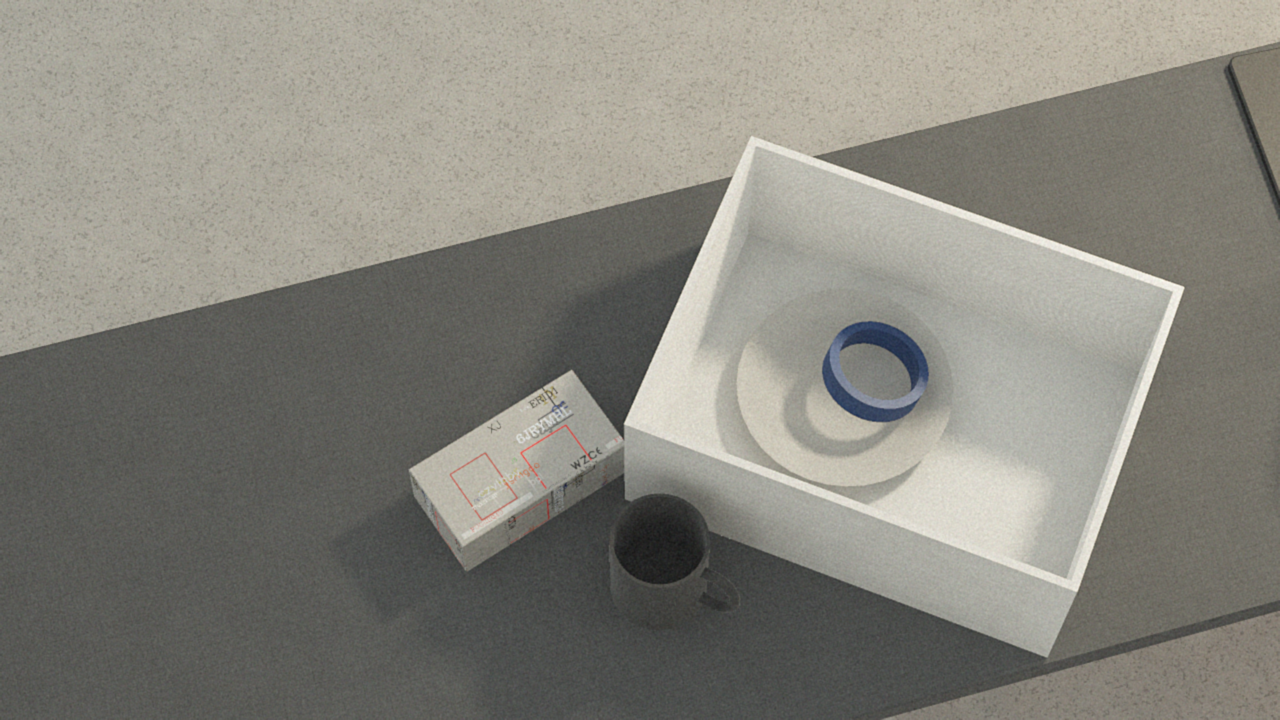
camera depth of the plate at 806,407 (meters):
2.39
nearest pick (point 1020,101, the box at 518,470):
box at 518,470
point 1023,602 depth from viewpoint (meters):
2.21
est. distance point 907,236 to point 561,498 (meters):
0.39
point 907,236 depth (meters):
2.36
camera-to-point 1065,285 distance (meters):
2.32
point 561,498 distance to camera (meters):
2.33
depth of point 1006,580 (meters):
2.18
